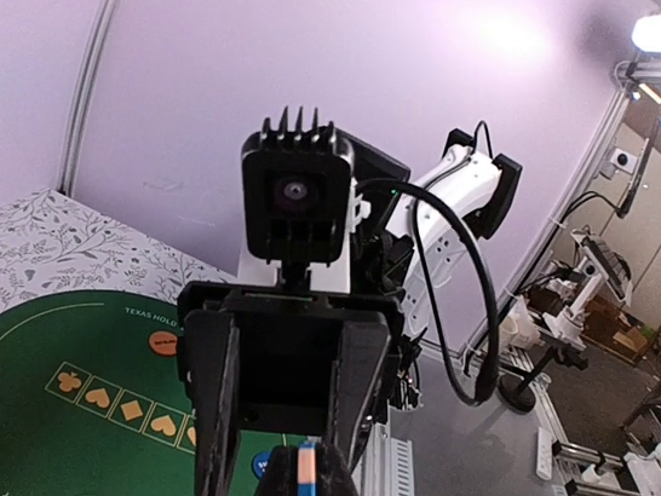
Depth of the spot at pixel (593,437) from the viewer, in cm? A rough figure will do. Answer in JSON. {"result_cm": 229}
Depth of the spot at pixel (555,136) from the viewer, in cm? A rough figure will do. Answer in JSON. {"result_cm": 72}
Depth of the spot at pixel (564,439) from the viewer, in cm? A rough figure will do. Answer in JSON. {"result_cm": 79}
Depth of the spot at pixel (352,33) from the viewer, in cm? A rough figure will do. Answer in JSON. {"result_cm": 69}
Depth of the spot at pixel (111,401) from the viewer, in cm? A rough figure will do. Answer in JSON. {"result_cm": 44}
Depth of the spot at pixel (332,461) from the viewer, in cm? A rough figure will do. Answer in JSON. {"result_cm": 8}
